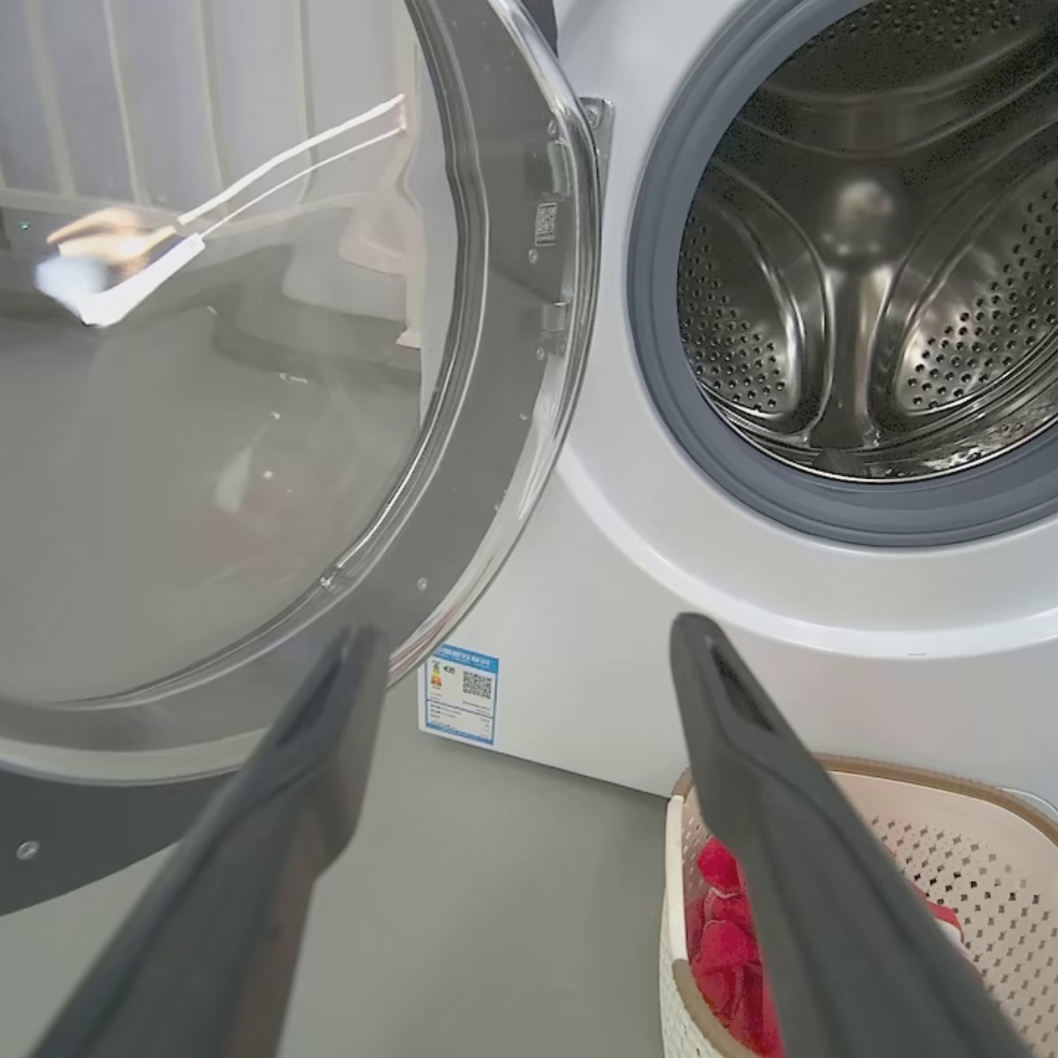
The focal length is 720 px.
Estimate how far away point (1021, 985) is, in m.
0.47
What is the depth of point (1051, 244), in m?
0.56
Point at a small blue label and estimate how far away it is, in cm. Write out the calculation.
Pixel: (463, 670)
Edges: (421, 692), (496, 697)
Apparent span = √((496 − 421)² + (697 − 692)²) = 75 px
True span ≈ 6.6 cm
Depth = focal length × true span / apparent span = 720 × 6.6 / 75 = 63.4 cm
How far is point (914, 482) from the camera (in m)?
0.45
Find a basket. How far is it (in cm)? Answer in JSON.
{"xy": [979, 847], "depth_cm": 50.8}
